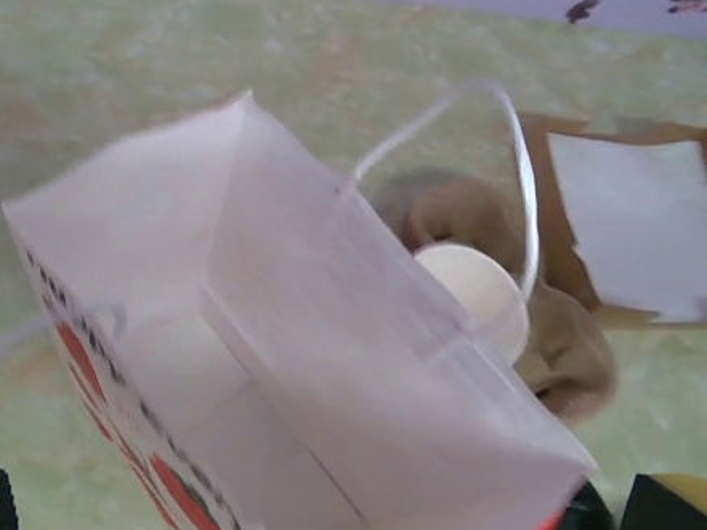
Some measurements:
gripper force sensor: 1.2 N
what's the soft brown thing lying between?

the white bag and the cardboard piece

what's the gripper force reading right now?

the gripper force sensor reads 1.2 N.

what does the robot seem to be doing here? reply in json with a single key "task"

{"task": "handling an open paper bag, maybe to put something in it"}

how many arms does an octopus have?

an octopus has eight arms.

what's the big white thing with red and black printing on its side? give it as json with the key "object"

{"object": "paper bag"}

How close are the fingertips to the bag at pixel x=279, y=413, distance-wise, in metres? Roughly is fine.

about 0.39 metres

